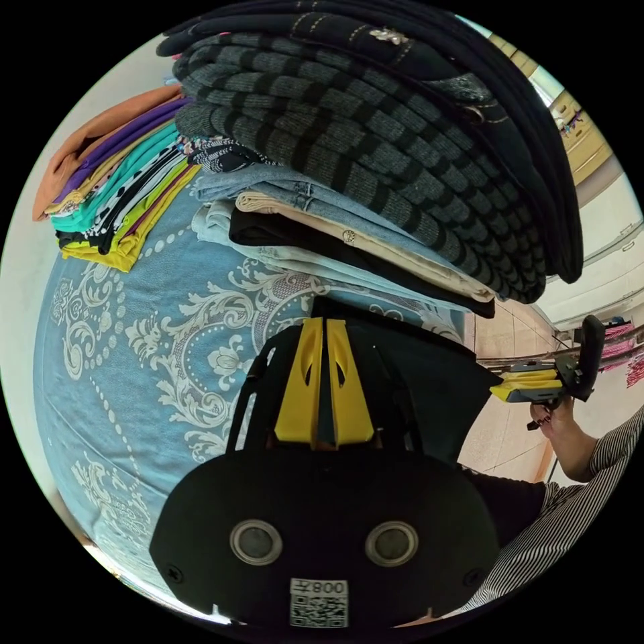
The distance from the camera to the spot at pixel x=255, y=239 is 22 cm.
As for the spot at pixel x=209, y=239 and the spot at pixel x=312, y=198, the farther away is the spot at pixel x=209, y=239.
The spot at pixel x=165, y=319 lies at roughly 23 cm from the camera.
